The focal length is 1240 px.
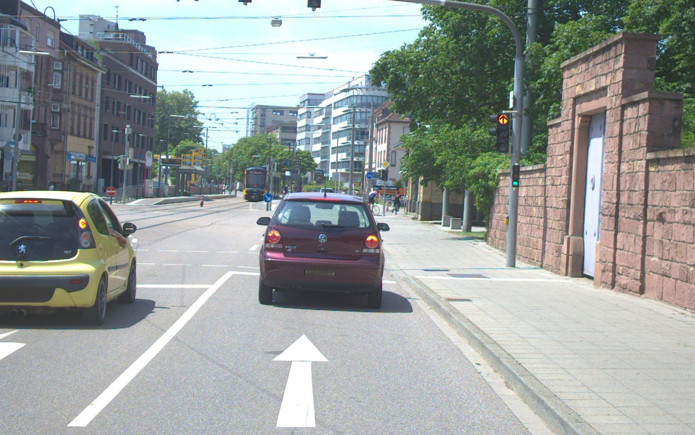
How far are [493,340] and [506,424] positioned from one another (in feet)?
11.9

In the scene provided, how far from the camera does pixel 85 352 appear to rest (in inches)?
450

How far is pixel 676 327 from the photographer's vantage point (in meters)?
13.4

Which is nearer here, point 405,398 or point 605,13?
point 405,398

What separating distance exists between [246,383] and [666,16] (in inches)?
721

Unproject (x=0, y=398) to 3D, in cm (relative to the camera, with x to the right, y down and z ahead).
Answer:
(-249, 129, 890)

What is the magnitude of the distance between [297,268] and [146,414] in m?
7.16

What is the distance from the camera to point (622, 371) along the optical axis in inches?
392

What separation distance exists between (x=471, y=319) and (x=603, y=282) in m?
7.60

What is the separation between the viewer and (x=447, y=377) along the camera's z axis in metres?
10.3

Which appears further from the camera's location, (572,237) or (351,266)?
(572,237)

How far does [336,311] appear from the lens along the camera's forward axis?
15434 mm

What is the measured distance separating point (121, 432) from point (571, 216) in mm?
16265

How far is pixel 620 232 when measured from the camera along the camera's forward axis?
62.7 ft

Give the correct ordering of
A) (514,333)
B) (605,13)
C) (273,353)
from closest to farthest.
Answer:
(273,353) < (514,333) < (605,13)

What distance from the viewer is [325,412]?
8.65 meters

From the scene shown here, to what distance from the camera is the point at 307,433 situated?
312 inches

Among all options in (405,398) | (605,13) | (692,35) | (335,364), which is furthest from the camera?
(605,13)

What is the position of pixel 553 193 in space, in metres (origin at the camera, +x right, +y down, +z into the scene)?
(4.27, -0.49, 25.74)

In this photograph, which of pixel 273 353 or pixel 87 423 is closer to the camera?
pixel 87 423

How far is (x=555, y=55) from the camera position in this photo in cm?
3726

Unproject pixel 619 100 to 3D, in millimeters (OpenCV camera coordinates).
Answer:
(4313, -1846, 19717)

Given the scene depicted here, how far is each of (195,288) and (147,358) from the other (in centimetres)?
681
